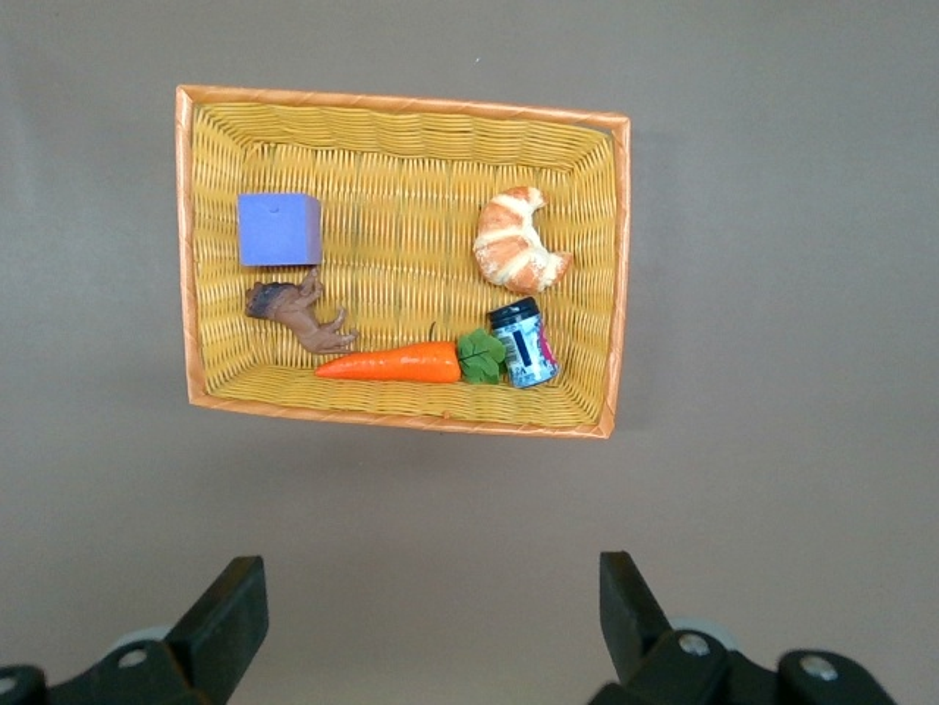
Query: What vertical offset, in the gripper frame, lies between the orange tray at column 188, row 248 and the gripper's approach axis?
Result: Up by 11.4 centimeters
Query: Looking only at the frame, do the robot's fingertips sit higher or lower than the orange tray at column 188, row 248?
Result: Lower
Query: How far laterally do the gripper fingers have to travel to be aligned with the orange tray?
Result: Left by 23.8 centimeters
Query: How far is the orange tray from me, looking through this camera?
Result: Roughly 49.9 centimeters
